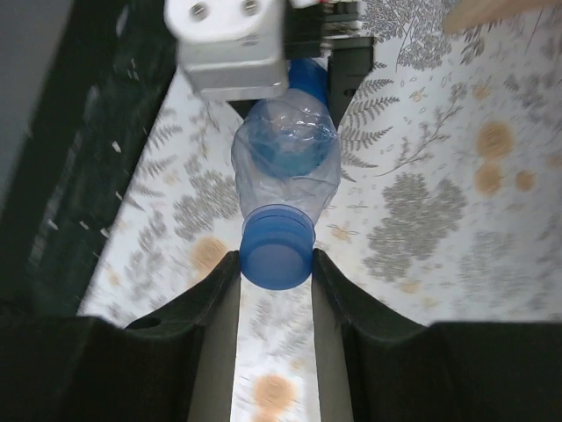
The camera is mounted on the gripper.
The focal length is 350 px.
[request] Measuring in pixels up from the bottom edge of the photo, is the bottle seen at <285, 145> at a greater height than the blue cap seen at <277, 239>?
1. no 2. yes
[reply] 2
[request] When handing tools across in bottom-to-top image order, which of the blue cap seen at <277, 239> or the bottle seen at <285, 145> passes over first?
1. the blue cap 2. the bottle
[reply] 1
